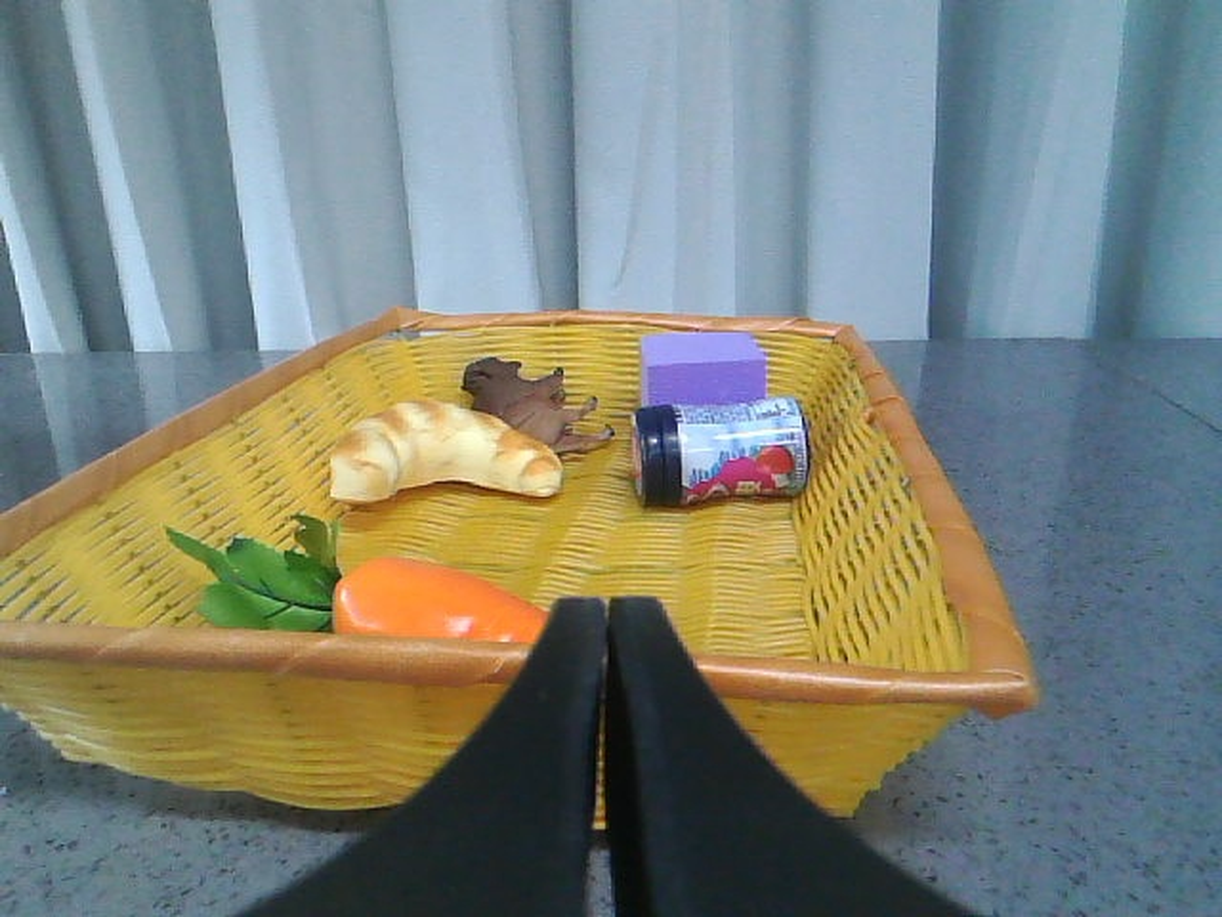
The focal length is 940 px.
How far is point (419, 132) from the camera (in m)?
0.677
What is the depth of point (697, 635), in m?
0.334
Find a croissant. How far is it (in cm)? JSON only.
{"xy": [440, 451], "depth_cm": 43.4}
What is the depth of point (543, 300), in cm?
73.6
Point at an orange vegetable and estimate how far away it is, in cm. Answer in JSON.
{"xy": [436, 604], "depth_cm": 29.1}
